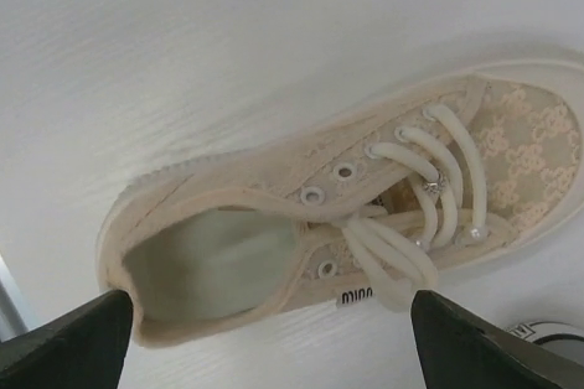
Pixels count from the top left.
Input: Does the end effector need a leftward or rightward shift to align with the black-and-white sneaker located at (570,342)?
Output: right
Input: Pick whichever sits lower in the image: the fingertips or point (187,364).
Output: point (187,364)
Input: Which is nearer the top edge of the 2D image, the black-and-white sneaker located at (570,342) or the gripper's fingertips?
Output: the gripper's fingertips
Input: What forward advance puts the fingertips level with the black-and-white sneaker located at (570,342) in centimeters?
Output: ~3.4 cm
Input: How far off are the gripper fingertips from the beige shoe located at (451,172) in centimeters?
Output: ~8.8 cm
